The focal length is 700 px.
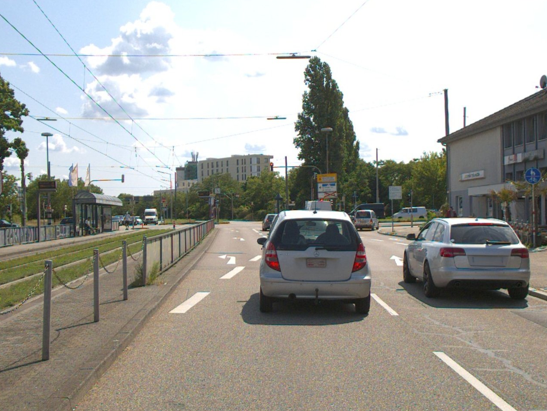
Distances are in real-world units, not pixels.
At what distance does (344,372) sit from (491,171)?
41.8 meters

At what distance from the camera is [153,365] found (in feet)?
23.1

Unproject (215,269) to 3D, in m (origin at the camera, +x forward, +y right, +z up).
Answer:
(19.34, -1.61, -1.69)

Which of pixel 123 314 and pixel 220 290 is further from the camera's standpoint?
pixel 220 290

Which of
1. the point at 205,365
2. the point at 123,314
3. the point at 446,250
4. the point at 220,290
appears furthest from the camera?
the point at 220,290

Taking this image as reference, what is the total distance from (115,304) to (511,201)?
104ft

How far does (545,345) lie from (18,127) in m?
53.8

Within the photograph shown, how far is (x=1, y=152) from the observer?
55.7 m

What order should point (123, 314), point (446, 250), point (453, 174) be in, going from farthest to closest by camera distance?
point (453, 174), point (446, 250), point (123, 314)

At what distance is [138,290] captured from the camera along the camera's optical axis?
12.9 m

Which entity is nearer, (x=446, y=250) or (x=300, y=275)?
(x=300, y=275)

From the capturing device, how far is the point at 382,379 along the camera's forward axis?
6503mm

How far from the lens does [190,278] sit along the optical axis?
16552 mm

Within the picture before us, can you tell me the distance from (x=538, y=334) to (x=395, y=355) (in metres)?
2.57

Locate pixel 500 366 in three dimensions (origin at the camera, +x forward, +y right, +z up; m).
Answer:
(7.21, 2.34, -1.58)

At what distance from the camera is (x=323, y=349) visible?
7873 mm

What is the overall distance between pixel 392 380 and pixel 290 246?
13.2ft

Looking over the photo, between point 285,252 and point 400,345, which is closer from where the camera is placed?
point 400,345

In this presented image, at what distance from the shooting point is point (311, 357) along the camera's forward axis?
7491 millimetres

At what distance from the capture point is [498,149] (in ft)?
147

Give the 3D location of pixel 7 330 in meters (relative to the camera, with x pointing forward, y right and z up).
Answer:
(8.64, -3.33, -1.49)

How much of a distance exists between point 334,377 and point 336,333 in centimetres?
252

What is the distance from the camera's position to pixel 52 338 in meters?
7.98
